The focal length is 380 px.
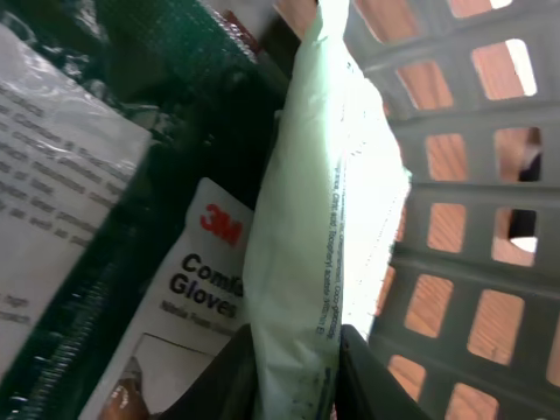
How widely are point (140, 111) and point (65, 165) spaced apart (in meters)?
0.022

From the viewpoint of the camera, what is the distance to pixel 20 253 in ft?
0.278

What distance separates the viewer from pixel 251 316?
85mm

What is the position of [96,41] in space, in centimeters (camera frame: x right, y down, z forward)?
(-4.3, -4.0, 9.1)

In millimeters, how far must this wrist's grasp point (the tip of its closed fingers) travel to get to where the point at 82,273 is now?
53

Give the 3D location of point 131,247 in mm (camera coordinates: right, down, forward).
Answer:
(-39, 10, 100)

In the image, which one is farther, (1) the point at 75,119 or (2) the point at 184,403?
(1) the point at 75,119

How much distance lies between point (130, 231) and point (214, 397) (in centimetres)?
5.4

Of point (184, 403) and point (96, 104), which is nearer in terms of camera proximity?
point (184, 403)

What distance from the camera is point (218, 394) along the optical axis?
0.201 ft

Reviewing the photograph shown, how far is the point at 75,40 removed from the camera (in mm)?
88

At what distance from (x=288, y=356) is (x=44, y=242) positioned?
60mm

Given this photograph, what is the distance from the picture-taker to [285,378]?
7.6cm

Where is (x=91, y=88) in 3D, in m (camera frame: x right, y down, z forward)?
(-0.045, -0.029, 0.091)

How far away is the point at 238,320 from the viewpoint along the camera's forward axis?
12.1 cm

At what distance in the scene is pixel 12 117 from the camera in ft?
0.269

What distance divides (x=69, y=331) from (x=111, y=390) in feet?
0.065

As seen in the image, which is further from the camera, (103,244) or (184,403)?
(103,244)

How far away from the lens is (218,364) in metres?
0.071

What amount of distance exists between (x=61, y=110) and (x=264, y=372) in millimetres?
73

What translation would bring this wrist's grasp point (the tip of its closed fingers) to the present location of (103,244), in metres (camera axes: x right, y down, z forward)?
(-0.046, -0.025, 0.000)

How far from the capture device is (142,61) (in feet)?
0.321
